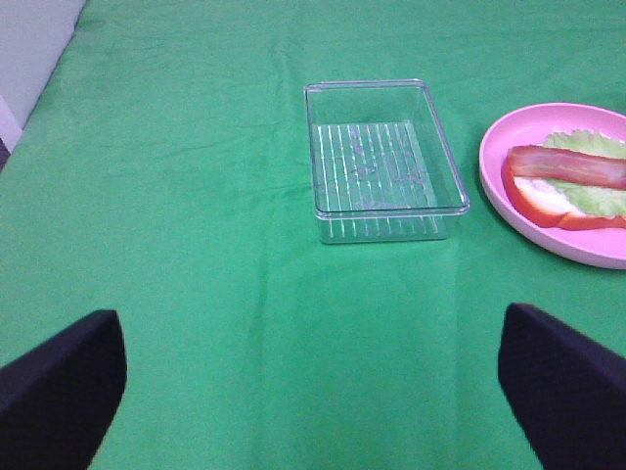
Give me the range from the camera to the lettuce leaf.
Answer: Depth: 0.446 meters.
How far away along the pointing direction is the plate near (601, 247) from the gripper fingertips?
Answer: Close to 0.292 meters.
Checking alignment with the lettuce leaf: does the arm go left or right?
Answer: Right, that's it.
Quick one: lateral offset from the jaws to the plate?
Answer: It's 0.264 meters right.
